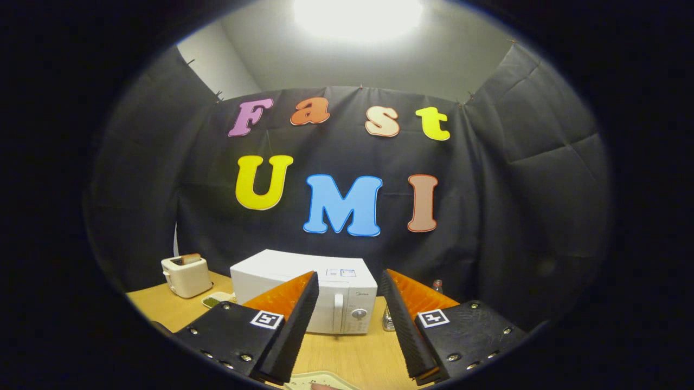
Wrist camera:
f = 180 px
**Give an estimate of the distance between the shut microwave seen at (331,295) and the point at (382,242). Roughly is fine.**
Straight line: 40 centimetres.

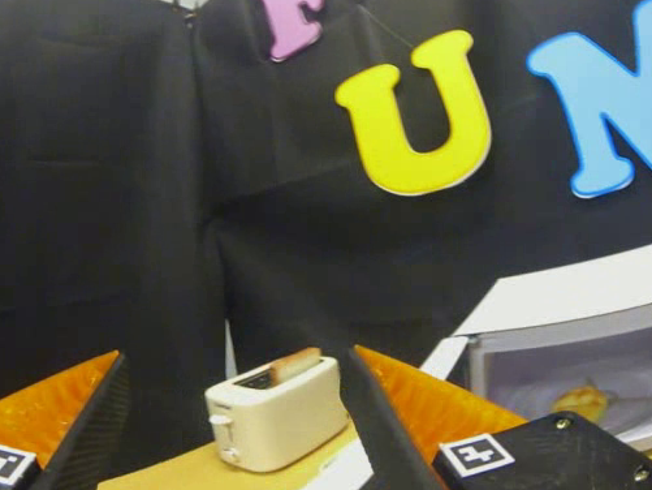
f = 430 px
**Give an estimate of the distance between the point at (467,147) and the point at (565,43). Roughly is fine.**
Straight line: 28 centimetres.

